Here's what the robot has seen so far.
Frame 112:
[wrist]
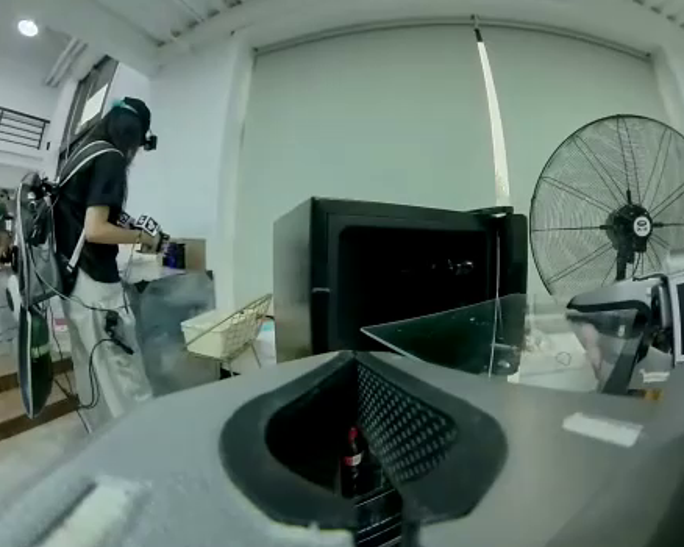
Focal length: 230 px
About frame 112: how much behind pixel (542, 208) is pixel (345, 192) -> 70 centimetres
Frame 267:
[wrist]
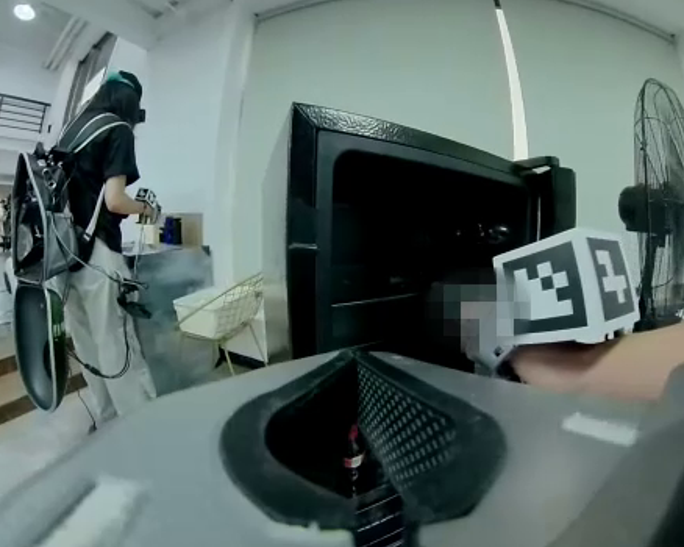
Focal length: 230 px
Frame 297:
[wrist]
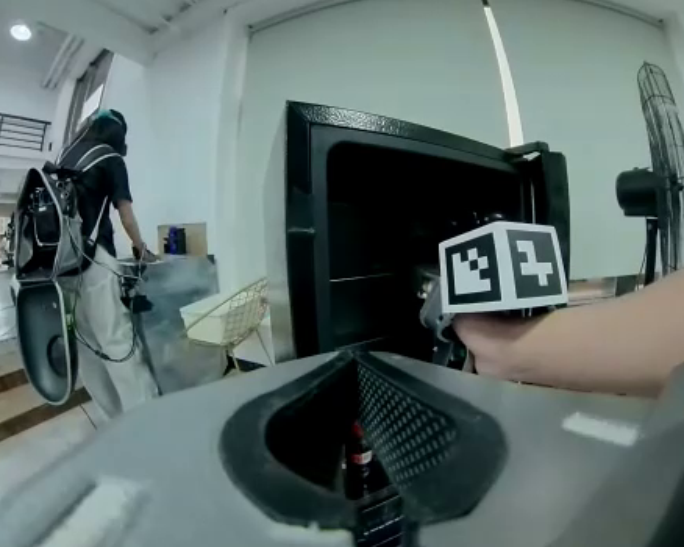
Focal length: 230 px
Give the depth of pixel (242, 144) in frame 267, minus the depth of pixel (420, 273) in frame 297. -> 106 centimetres
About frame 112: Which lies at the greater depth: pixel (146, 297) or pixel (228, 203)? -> pixel (228, 203)
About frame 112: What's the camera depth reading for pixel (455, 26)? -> 99 centimetres
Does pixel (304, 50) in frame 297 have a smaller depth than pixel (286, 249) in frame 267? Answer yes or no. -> no
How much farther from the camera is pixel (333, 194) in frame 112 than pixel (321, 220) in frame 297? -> 120 centimetres
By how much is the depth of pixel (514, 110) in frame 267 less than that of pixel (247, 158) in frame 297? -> 48 centimetres
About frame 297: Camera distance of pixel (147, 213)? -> 148 centimetres
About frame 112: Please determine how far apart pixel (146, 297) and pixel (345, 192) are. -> 121 centimetres
